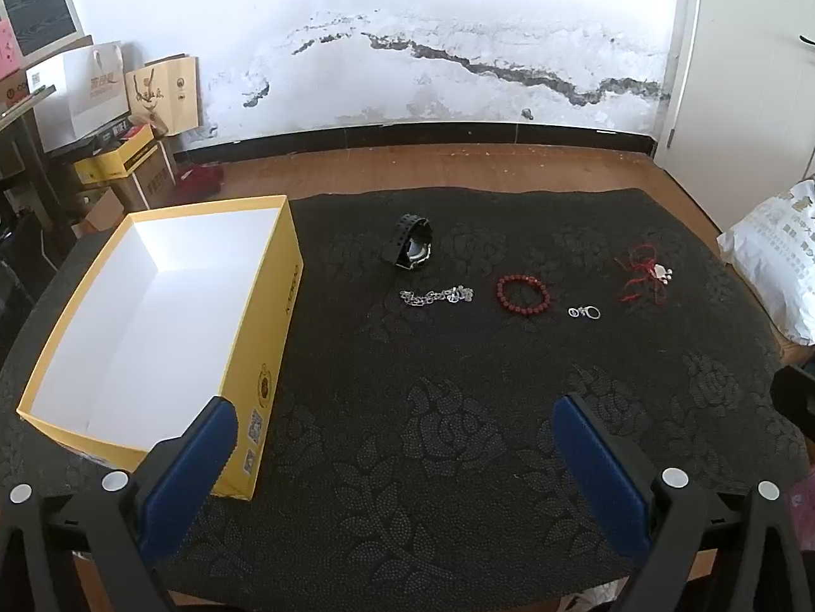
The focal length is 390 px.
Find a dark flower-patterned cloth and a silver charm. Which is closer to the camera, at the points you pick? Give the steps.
Dark flower-patterned cloth: pixel (415, 487), depth ≈ 30.0 cm
Silver charm: pixel (458, 292), depth ≈ 45.3 cm
Depths: 30.0 < 45.3
Answer: dark flower-patterned cloth
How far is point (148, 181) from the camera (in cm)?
127.6
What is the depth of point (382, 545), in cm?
26.4
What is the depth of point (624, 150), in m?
1.674
